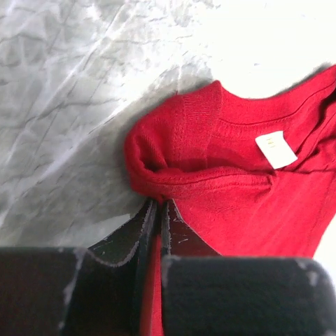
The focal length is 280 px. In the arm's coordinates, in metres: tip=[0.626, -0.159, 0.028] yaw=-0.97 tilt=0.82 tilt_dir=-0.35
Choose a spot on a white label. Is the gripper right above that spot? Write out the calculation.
White label: at (276, 149)
Going straight down, the gripper lands at: (155, 198)
Offset right in the picture ≈ 0.104 m
Offset up in the picture ≈ 0.007 m
Picture right, in the arm's axes = (cos(yaw), sin(yaw)) = (cos(-0.97), sin(-0.97)) = (0.565, -0.825)
Picture up, in the arm's axes = (-sin(yaw), cos(yaw)) = (0.825, 0.565)
Move = offset right * picture right + offset up * picture up = 0.104 * (0.565, -0.825) + 0.007 * (0.825, 0.565) = (0.065, -0.082) m
Goal = tip + move = (0.626, -0.159) + (0.065, -0.082) = (0.691, -0.241) m
Distance to move = sqrt(0.065^2 + (-0.082)^2) = 0.105 m
Lined up (within 0.02 m)? 0.105 >= 0.02, so no
